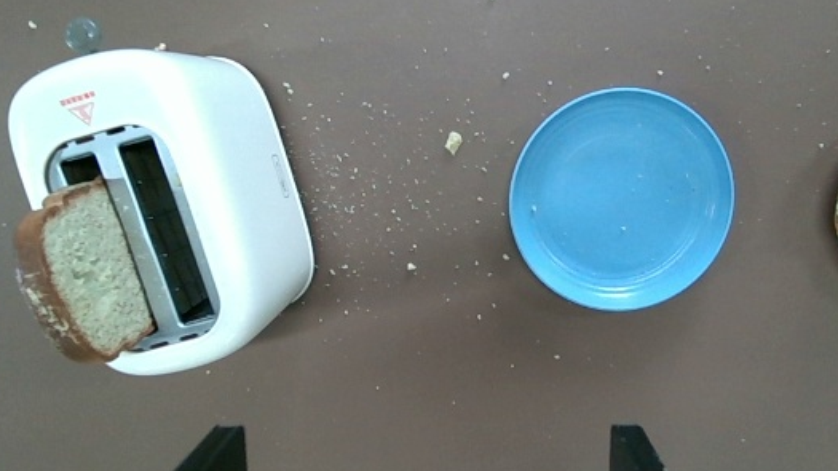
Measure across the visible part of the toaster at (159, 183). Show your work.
Actual span ≈ 21.6 cm
Opposite edges: (115, 50), (218, 359)
Apparent span = √((218 - 115)² + (359 - 50)²) = 326 px
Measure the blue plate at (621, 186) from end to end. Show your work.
Actual span ≈ 19.7 cm
Opposite edges: (509, 199), (733, 199)
Apparent span = 733 - 509 = 224 px
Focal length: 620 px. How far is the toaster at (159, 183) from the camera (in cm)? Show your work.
Depth = focal length × actual span / apparent span = 620 × 21.6 / 326 = 41.1 cm
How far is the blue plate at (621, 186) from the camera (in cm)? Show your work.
Depth = focal length × actual span / apparent span = 620 × 19.7 / 224 = 54.5 cm
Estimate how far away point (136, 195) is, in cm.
41.2
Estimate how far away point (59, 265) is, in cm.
35.3
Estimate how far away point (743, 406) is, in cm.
59.5
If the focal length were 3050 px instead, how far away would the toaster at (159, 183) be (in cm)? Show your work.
Depth = focal length × actual span / apparent span = 3050 × 21.6 / 326 = 202.1 cm
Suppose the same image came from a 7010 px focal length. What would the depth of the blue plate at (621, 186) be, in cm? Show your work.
Depth = focal length × actual span / apparent span = 7010 × 19.7 / 224 = 616.5 cm
